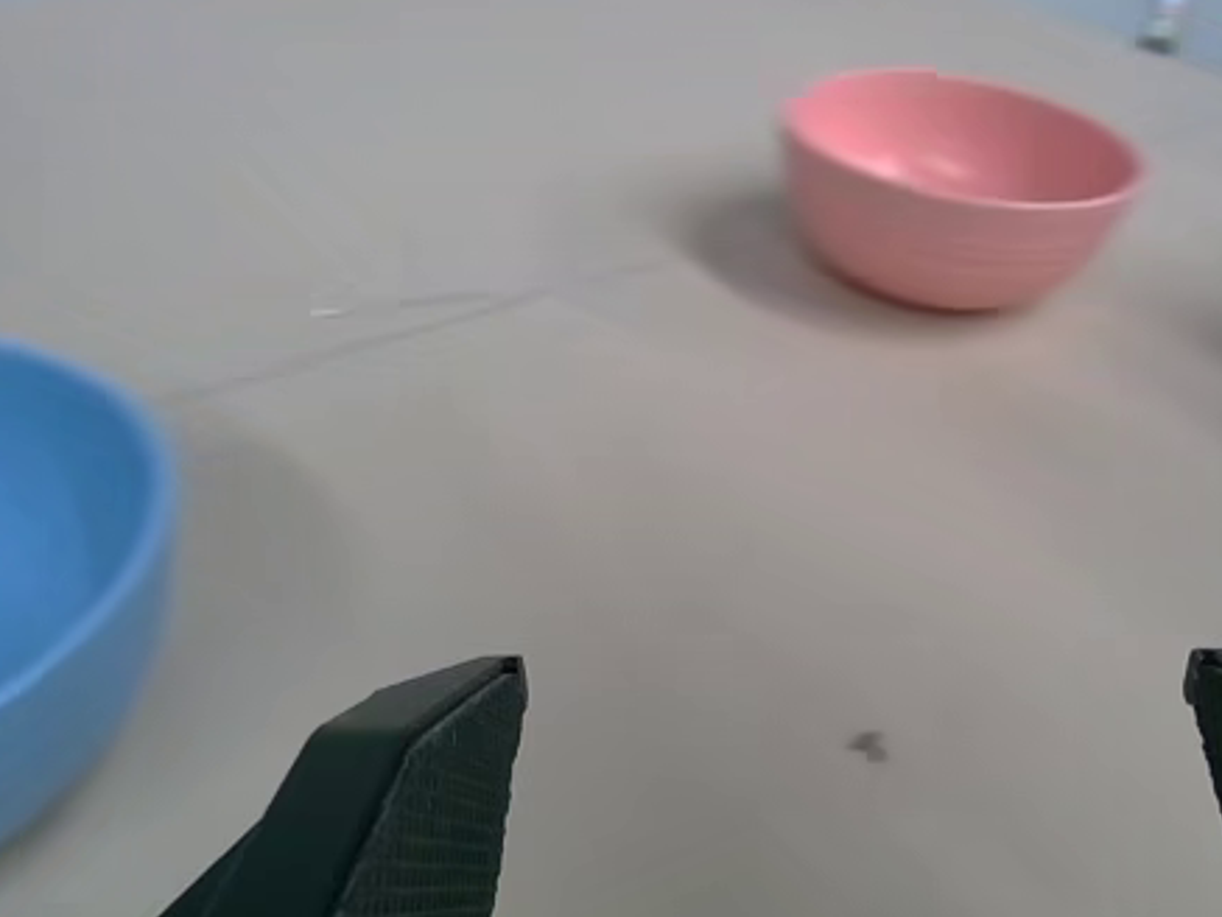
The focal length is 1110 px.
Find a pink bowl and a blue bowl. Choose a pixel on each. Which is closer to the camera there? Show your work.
Pink bowl: at (935, 233), depth ≈ 36.7 cm
Blue bowl: at (40, 560), depth ≈ 23.2 cm
Comparison: 23.2 < 36.7
Answer: blue bowl
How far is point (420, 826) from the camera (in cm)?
7.5
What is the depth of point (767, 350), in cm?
37.9
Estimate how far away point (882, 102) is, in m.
0.429
